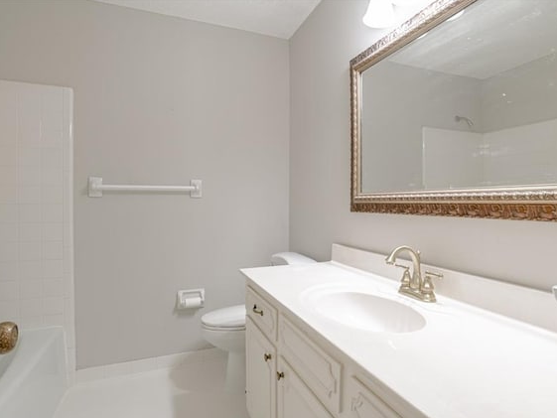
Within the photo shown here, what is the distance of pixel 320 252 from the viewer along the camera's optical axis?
1947mm

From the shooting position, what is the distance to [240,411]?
1702mm

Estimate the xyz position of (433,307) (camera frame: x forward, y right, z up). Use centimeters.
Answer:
(98, 49, -31)

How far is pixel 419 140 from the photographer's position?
1212 mm

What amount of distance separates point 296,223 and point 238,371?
3.31 feet

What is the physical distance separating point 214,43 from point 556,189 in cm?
212

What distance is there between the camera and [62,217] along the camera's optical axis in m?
1.90

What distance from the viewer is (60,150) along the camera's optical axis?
6.20 ft

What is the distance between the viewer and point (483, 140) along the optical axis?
3.15 feet

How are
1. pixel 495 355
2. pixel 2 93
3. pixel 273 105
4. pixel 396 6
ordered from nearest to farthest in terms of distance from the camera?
1. pixel 495 355
2. pixel 396 6
3. pixel 2 93
4. pixel 273 105

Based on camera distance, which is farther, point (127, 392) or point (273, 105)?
point (273, 105)

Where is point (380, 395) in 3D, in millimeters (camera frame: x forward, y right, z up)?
(616, 204, -371)

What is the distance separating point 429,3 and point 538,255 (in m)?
0.95

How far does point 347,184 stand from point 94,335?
178 centimetres

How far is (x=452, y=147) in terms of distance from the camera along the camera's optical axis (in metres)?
1.07

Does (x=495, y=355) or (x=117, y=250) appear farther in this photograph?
(x=117, y=250)

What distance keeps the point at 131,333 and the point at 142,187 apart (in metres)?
0.94

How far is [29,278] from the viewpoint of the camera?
186cm

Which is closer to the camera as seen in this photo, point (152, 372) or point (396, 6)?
point (396, 6)

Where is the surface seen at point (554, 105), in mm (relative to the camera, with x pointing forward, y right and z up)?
(776, 710, 265)

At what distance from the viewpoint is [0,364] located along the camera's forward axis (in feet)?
5.61

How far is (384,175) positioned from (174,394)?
170cm

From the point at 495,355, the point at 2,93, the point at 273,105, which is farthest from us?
the point at 273,105
